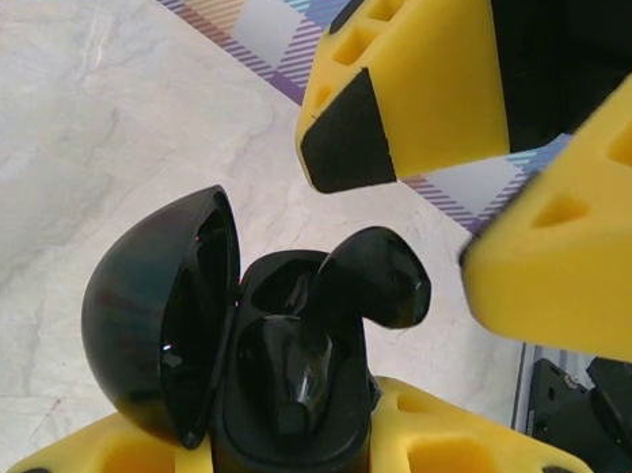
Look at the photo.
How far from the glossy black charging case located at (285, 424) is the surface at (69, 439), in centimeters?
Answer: about 2.9 cm
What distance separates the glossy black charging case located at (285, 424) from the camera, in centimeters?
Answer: about 6.3 cm
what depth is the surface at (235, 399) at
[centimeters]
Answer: about 6.8 cm
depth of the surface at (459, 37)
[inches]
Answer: about 4.6 in
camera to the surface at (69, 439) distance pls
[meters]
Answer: about 0.068 m
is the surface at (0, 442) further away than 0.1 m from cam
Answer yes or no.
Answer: yes
